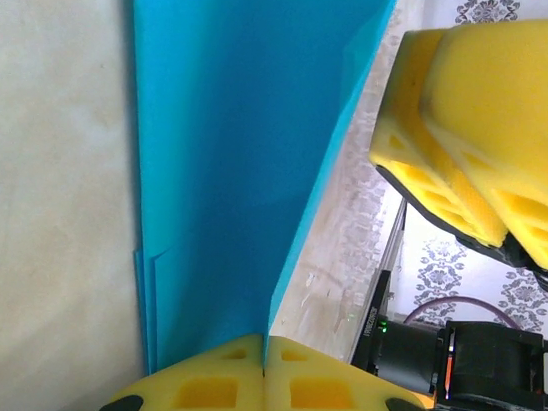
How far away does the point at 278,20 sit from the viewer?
0.068 m

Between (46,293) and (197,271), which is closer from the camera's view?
(46,293)

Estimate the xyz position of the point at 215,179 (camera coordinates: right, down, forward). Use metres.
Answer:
(-0.012, -0.005, 0.079)

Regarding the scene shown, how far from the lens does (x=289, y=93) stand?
73 mm

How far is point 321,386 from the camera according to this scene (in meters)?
0.072

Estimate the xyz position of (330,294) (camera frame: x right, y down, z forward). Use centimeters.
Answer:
(3.2, 5.0, 22.3)

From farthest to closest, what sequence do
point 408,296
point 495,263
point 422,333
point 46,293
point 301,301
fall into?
point 408,296
point 495,263
point 422,333
point 301,301
point 46,293

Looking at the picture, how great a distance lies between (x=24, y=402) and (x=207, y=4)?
0.067 metres

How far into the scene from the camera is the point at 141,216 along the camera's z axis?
0.068m

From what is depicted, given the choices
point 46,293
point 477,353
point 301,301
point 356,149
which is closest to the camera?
point 46,293

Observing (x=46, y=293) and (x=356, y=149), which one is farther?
(x=356, y=149)

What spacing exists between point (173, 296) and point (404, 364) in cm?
35.2

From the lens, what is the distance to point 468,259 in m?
0.659

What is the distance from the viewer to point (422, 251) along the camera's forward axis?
0.685m

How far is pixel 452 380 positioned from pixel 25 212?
0.382 m

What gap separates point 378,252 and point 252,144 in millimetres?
356

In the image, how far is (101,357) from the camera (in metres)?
0.065

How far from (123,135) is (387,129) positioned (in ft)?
0.153

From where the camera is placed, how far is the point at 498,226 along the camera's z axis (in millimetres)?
95

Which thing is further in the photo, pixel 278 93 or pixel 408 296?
pixel 408 296

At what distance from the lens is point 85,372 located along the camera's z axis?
0.062 metres

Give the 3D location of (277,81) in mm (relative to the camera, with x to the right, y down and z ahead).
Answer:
(1, -23, 72)

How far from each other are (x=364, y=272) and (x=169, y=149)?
0.292 meters
